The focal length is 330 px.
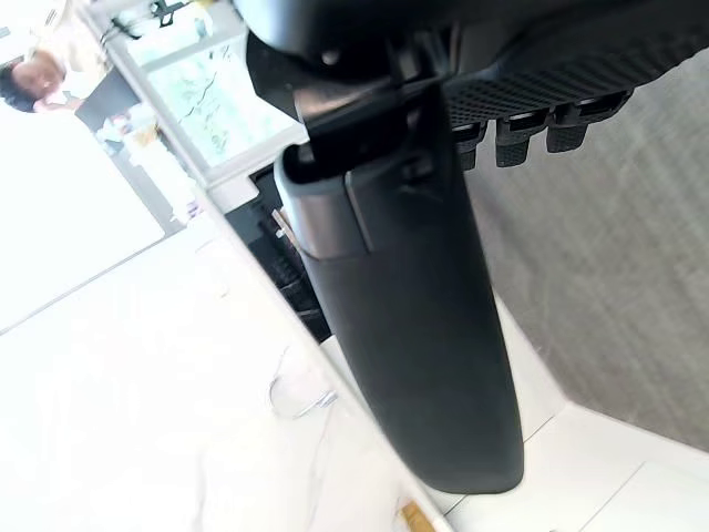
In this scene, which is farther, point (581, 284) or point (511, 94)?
point (581, 284)

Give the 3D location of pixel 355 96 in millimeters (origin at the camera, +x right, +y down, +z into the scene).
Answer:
(-1, -25, 48)

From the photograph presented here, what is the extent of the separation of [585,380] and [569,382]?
45 mm

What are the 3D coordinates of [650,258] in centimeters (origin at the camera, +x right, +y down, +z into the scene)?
(56.2, -2.2, 64.8)

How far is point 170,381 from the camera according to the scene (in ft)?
4.161

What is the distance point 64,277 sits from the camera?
130.2cm

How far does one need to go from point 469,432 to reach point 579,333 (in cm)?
93.7

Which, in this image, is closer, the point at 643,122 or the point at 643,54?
the point at 643,54

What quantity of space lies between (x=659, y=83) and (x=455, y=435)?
0.719 metres

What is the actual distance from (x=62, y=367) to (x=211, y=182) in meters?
0.904

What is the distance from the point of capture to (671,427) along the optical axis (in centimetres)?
76.6

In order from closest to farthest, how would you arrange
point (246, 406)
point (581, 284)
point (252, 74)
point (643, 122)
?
point (252, 74)
point (643, 122)
point (581, 284)
point (246, 406)

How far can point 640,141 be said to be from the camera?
57.6cm

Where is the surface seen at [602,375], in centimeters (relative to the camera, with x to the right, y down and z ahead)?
(60.6, 26.4, 84.3)

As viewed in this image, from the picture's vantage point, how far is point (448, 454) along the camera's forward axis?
0.233ft

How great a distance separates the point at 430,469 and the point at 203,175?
4.423ft

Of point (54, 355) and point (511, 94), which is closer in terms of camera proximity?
point (511, 94)

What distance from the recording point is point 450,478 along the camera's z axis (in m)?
0.075

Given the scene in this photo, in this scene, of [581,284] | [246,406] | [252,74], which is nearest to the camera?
[252,74]

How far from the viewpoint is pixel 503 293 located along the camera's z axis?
0.951m

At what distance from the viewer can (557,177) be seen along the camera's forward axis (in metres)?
0.708

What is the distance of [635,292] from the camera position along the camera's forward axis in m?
0.697

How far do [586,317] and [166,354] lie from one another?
1.386m
